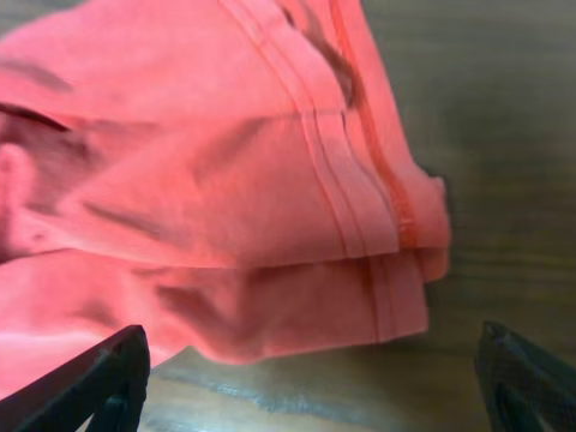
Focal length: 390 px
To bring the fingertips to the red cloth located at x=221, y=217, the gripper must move thirty-eight millimetres left, one millimetre up and seventy-eight millimetres forward.
